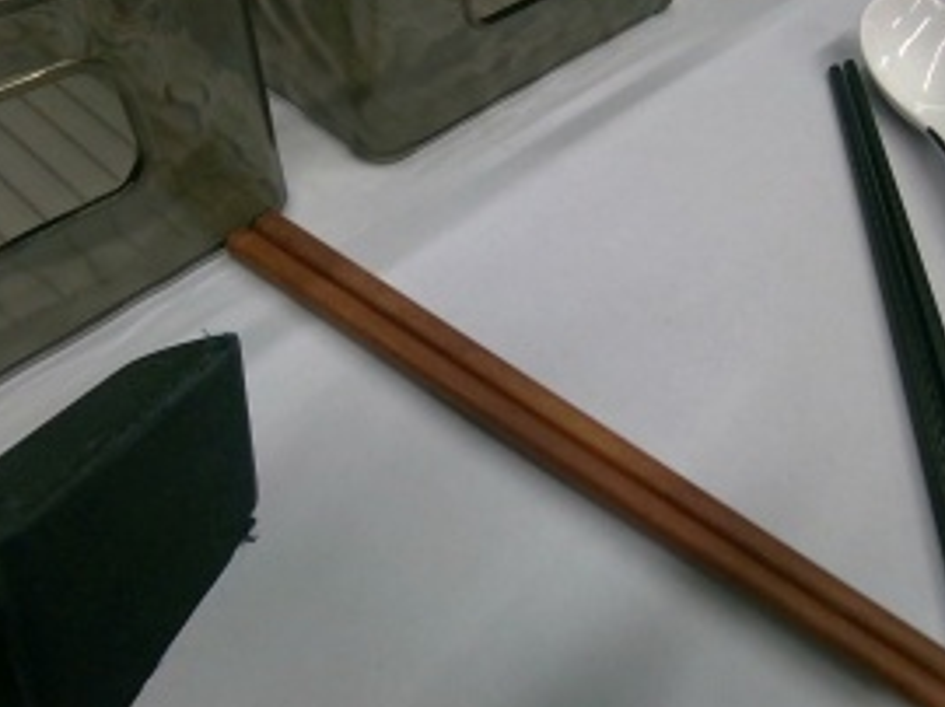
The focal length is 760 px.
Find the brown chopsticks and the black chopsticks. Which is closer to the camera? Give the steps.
Brown chopsticks: at (596, 460), depth ~ 16.1 cm
Black chopsticks: at (929, 365), depth ~ 18.9 cm
Compare the depths: 16.1 < 18.9
Closer to the camera: brown chopsticks
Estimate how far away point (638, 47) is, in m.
0.27
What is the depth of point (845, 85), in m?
0.26
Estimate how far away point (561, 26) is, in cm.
24.2
